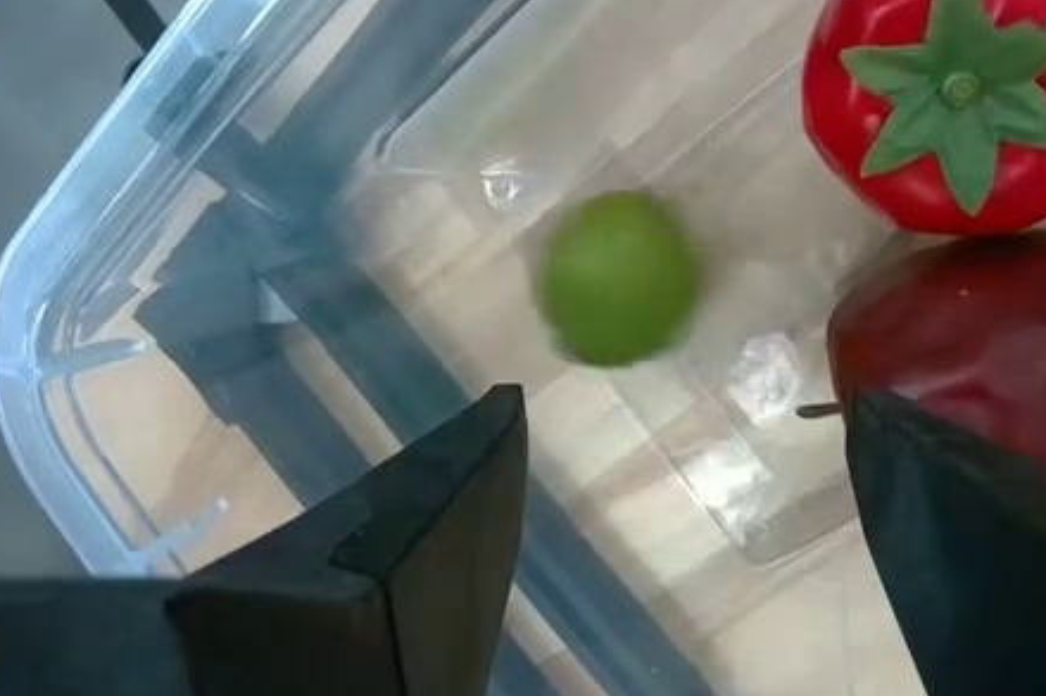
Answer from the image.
Query: open gripper how much for the green lime in mm?
Result: 49mm
Query: Distance, the green lime @ (619, 276) to the red tomato @ (971, 72) in mm?
Result: 99mm
Query: Which lies at the greater depth: the green lime or the red tomato?
Result: the green lime
Query: Work out how far the dark red fruit is from the camera's viewpoint. Measure in mm.
Result: 157mm
